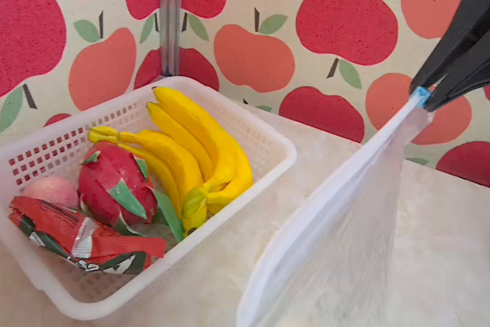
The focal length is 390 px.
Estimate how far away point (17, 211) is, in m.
0.331
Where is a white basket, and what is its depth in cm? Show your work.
Location: (42, 155)
Endpoints: (14, 259), (228, 98)
Size in pixels = √((228 − 14)² + (259 − 98)²) = 268 px
Physical size ≈ 35.5 cm
Distance from the camera = focal length × physical size ÷ size in pixels = 390 × 35.5 ÷ 268 = 51.7 cm
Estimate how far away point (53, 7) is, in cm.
58.2
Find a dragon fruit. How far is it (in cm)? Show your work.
Location: (115, 186)
Endpoints: (78, 188), (150, 179)
Size in pixels = √((150 − 78)² + (188 − 179)²) = 73 px
Physical size ≈ 9.0 cm
Distance from the camera = focal length × physical size ÷ size in pixels = 390 × 9.0 ÷ 73 = 48.1 cm
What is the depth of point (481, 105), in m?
0.706
